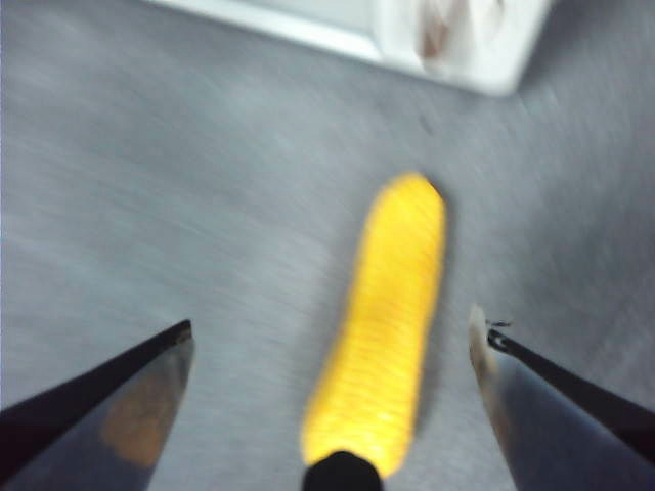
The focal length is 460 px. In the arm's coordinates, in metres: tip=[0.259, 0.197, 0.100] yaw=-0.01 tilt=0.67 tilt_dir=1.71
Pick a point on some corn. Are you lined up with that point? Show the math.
Corn: at (384, 316)
Spot straight below the gripper: (352, 349)
Error right in the image ~ 0.014 m
Error up in the image ~ 0.014 m
Image right, in the arm's axes = (cos(yaw), sin(yaw)) = (cos(-0.01), sin(-0.01)) = (1.000, -0.010)
Image up, in the arm's axes = (-sin(yaw), cos(yaw)) = (0.010, 1.000)
Move = error right * image right + error up * image up = 0.014 * (1.000, -0.010) + 0.014 * (0.010, 1.000) = (0.014, 0.014) m
Target = tip + move = (0.259, 0.197) + (0.014, 0.014) = (0.273, 0.211) m
Distance to move = sqrt(0.014**2 + 0.014**2) = 0.01980 m
Lined up (within 0.02 m)? 0.01980 < 0.02, so yes
